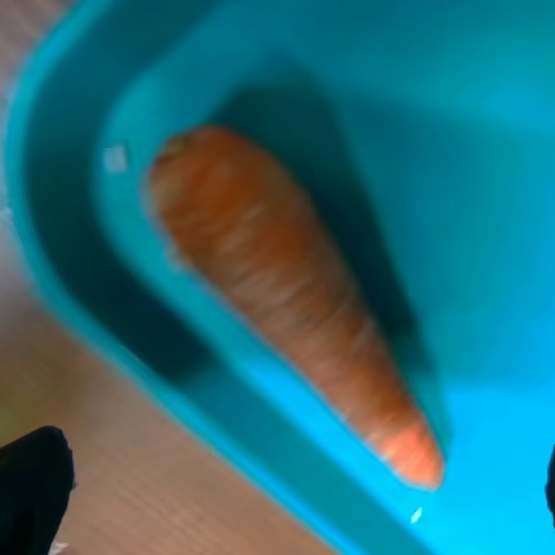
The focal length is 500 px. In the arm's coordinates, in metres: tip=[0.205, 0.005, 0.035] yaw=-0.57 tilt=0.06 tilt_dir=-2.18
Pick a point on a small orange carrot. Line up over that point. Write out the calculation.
Small orange carrot: at (233, 208)
Where the gripper would land: (307, 382)
Gap right in the picture ≈ -0.014 m
Gap up in the picture ≈ 0.044 m
Picture right, in the arm's axes = (cos(yaw), sin(yaw)) = (cos(-0.57), sin(-0.57)) = (0.842, -0.540)
Picture up, in the arm's axes = (-sin(yaw), cos(yaw)) = (0.540, 0.842)
Move = gap right × picture right + gap up × picture up = -0.014 × (0.842, -0.540) + 0.044 × (0.540, 0.842) = (0.012, 0.045) m
Goal = tip + move = (0.205, 0.005) + (0.012, 0.045) = (0.217, 0.050) m
Length of the move = √(0.012² + 0.045²) = 0.047 m
Lined up to begin with (within 0.02 m)? 0.047 ≥ 0.02, so no
